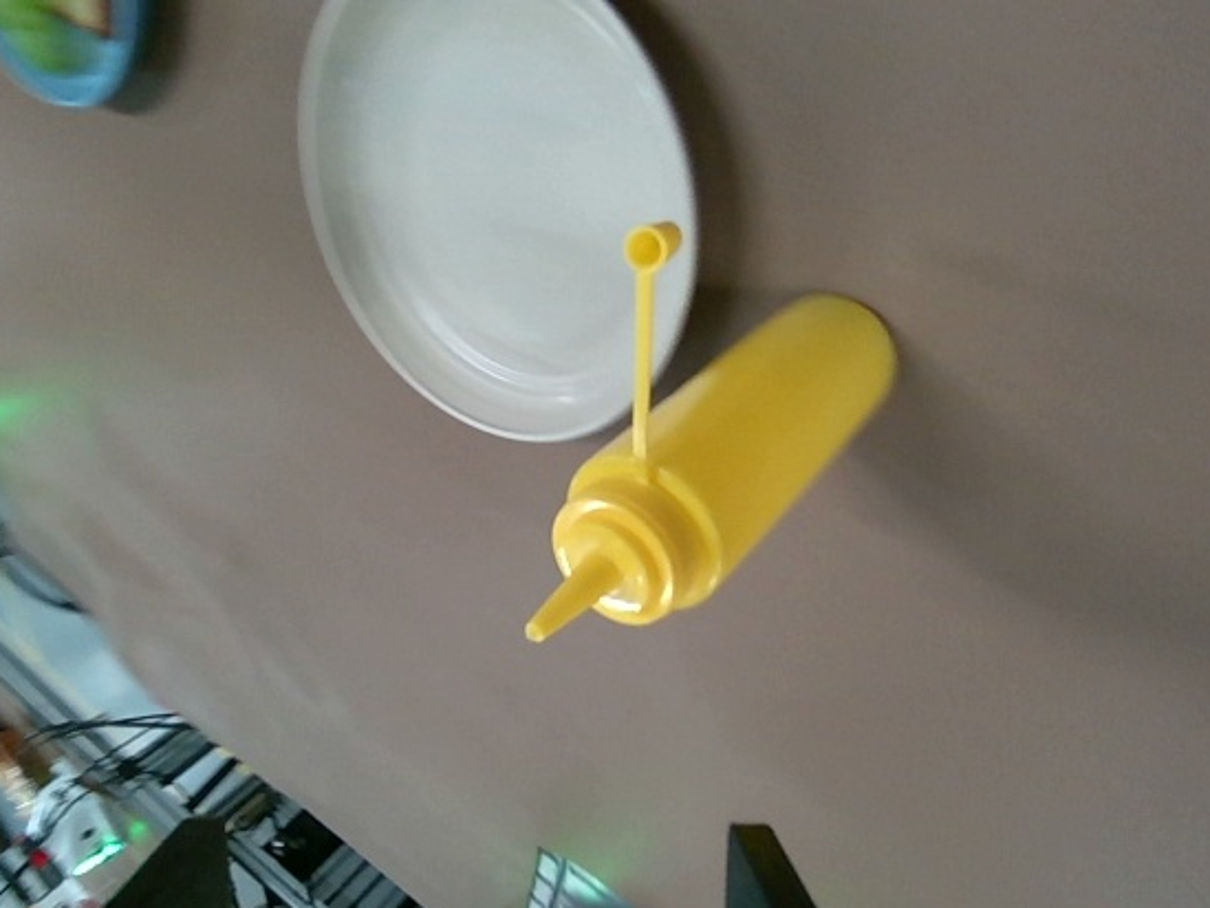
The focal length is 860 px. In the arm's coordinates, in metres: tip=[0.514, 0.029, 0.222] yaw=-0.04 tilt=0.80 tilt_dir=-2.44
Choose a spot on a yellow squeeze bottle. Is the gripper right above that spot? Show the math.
Yellow squeeze bottle: at (671, 505)
Where the gripper would land: (875, 408)
Offset right in the image: about -0.010 m
Offset up in the image: about 0.028 m, ignoring height (the point only appears below the landing spot because of the viewpoint)
Image right, in the arm's axes = (cos(yaw), sin(yaw)) = (cos(-0.04), sin(-0.04)) = (0.999, -0.040)
Image up, in the arm's axes = (-sin(yaw), cos(yaw)) = (0.040, 0.999)
Move = offset right * image right + offset up * image up = -0.010 * (0.999, -0.040) + 0.028 * (0.040, 0.999) = (-0.009, 0.028) m
Target = tip + move = (0.514, 0.029) + (-0.009, 0.028) = (0.505, 0.057) m
Distance to move = sqrt((-0.009)^2 + 0.028^2) = 0.029 m
Lined up (within 0.02 m)? 0.029 >= 0.02, so no
